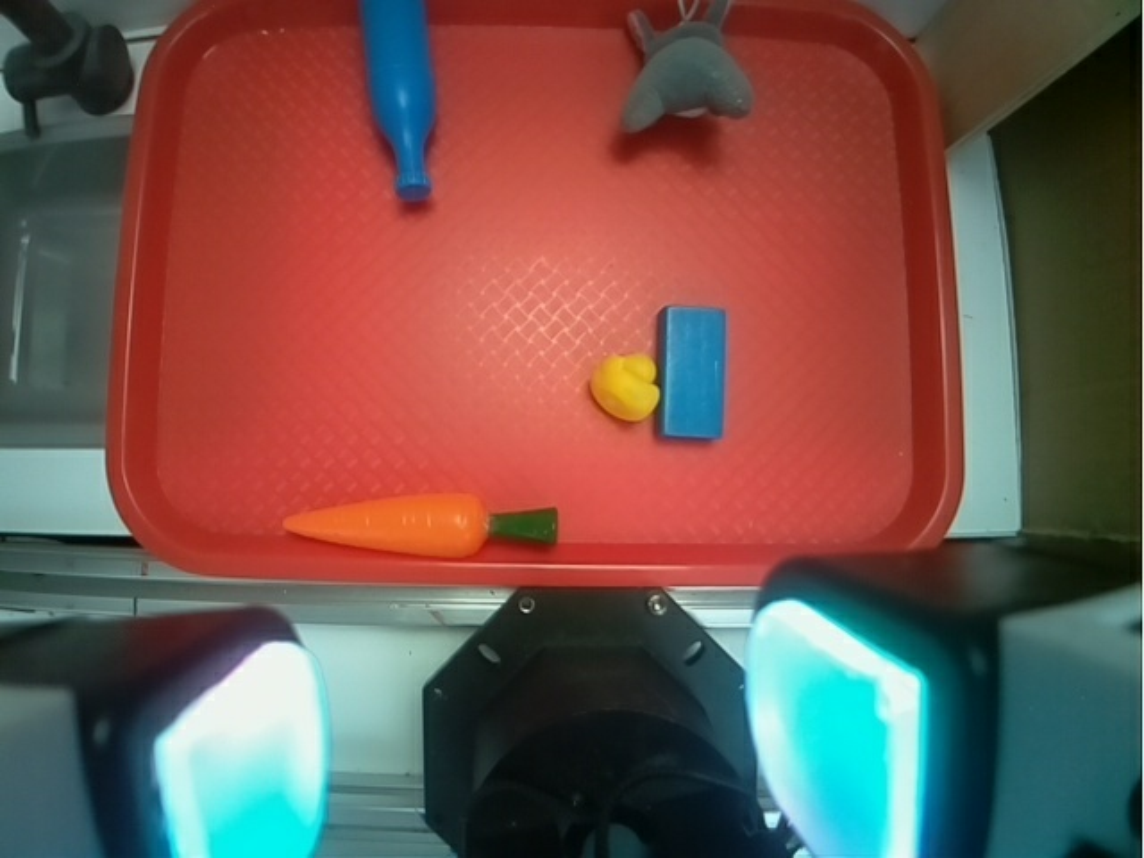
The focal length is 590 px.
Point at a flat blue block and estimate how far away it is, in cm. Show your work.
Position in the image: (692, 370)
Edge pixels: (692, 308), (692, 438)
Span in pixels = 438 − 308 = 130 px
Actual span ≈ 6.0 cm
Distance from the camera = focal length × actual span ÷ span in pixels = 590 × 6.0 ÷ 130 = 27.2 cm
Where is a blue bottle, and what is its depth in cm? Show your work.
Position in the image: (397, 92)
Edge pixels: (370, 103), (435, 95)
Span in pixels = √((435 − 370)² + (103 − 95)²) = 65 px
Actual span ≈ 3.1 cm
Distance from the camera = focal length × actual span ÷ span in pixels = 590 × 3.1 ÷ 65 = 28.1 cm
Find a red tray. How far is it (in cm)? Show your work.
Position in the image: (288, 322)
Edge pixels: (117, 293), (955, 293)
Span in pixels = 955 − 117 = 838 px
Actual span ≈ 40.9 cm
Distance from the camera = focal length × actual span ÷ span in pixels = 590 × 40.9 ÷ 838 = 28.8 cm
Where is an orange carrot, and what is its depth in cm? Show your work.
Position in the image: (403, 526)
Edge pixels: (285, 526), (556, 526)
Span in pixels = 556 − 285 = 271 px
Actual span ≈ 12.4 cm
Distance from the camera = focal length × actual span ÷ span in pixels = 590 × 12.4 ÷ 271 = 27.0 cm
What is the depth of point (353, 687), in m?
0.28
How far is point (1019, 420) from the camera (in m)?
0.29
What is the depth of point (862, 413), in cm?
28.9
